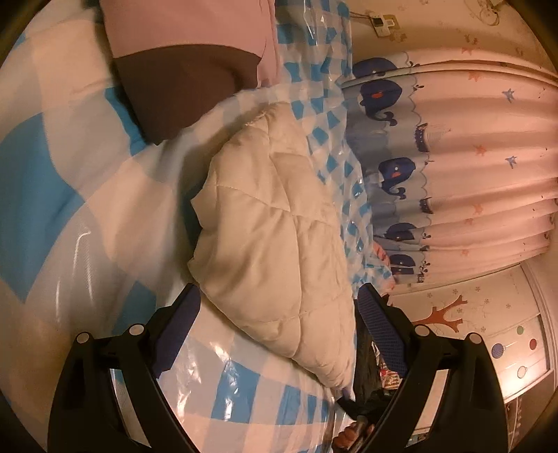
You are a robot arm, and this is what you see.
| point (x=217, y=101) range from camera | 15.9 centimetres |
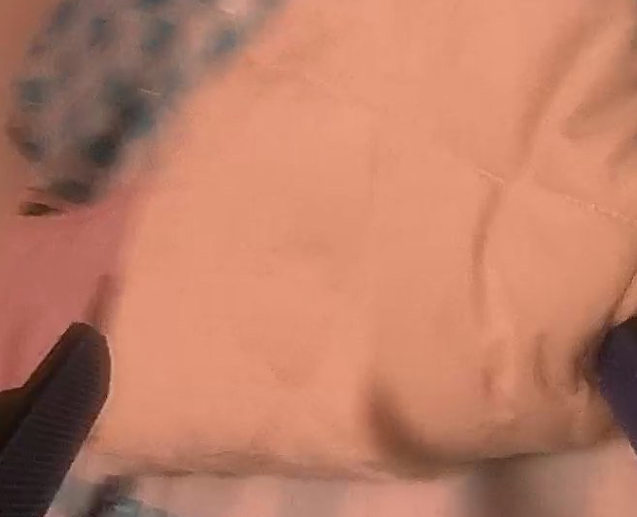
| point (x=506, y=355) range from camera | 12.0 centimetres |
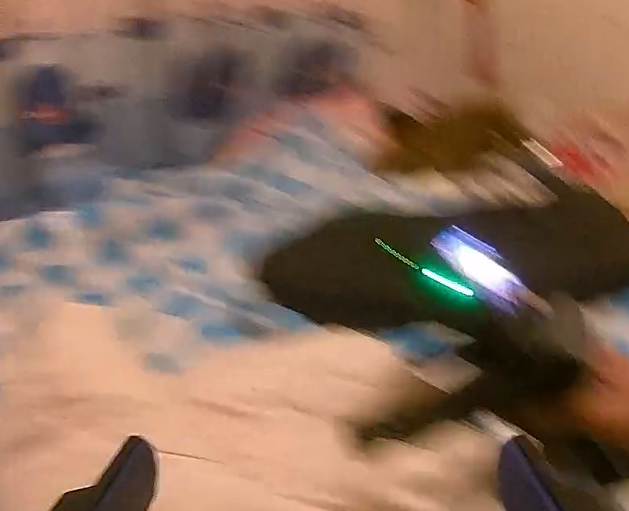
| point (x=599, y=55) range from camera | 115.4 centimetres |
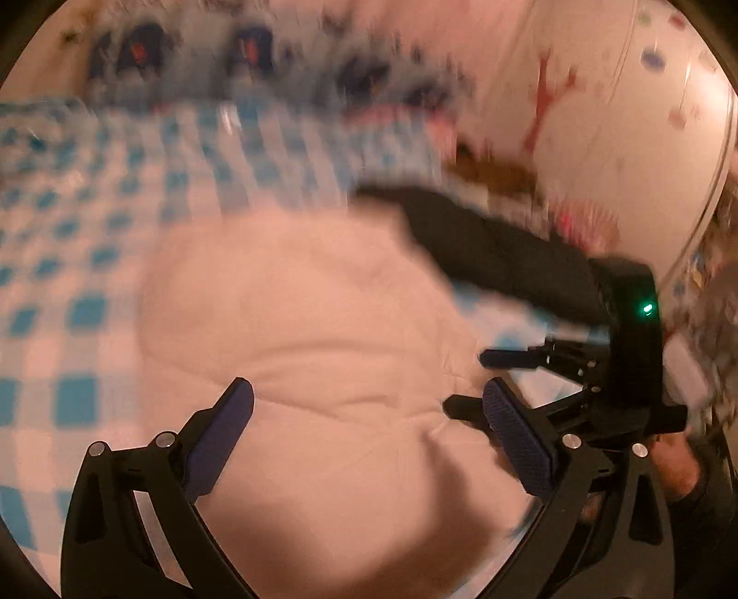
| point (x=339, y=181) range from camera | 63.1 centimetres |
